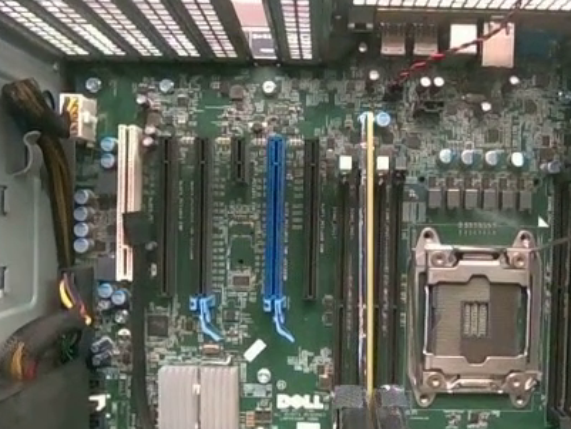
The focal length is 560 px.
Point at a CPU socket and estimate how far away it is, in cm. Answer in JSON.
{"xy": [472, 295], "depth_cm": 32.1}
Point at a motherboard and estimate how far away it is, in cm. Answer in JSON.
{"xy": [419, 233], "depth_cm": 32.3}
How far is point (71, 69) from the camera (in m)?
0.317
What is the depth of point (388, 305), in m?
0.321
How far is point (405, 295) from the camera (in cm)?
32.2
